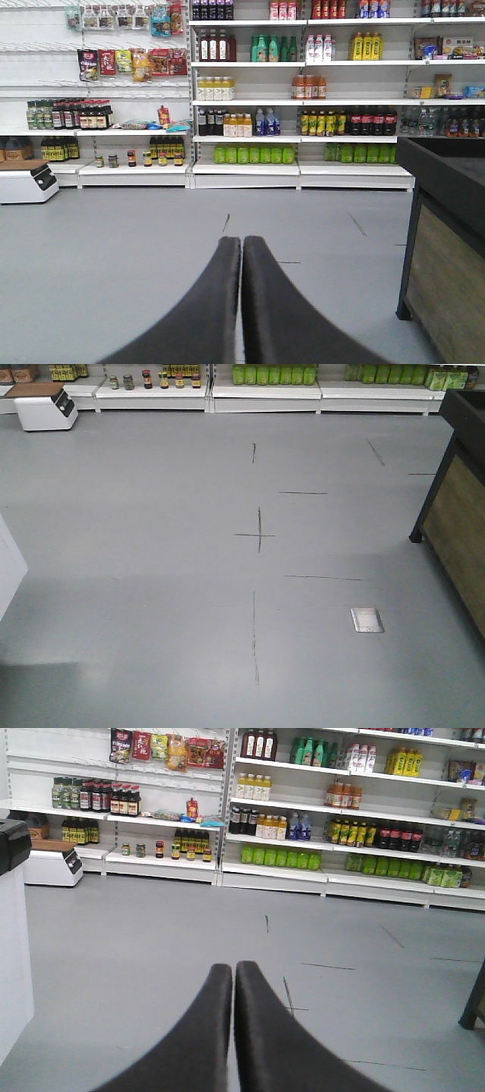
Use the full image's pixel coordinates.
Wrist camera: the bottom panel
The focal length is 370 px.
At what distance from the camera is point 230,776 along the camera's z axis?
10.163 ft

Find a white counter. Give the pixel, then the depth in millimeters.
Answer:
(13, 956), 833 millimeters

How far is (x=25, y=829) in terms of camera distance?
31.78 inches

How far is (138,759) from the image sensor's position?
306.0cm

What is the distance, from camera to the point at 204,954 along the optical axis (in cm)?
200.2

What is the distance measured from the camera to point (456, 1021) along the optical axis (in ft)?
5.635

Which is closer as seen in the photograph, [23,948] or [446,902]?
[23,948]

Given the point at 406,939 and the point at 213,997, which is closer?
the point at 213,997

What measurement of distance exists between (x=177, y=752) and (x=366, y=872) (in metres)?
1.905

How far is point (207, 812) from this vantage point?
3284mm

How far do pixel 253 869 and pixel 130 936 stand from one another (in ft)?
4.375

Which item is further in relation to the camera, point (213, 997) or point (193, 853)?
point (193, 853)

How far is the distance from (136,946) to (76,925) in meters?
0.414

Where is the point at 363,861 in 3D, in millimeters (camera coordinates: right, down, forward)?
(1143, -281, 3346)

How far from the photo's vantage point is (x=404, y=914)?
116.56 inches

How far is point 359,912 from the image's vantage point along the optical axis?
287.9 cm

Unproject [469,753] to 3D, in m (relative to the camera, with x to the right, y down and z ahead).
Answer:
(1.926, -1.149, 3.106)

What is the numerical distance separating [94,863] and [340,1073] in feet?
10.218
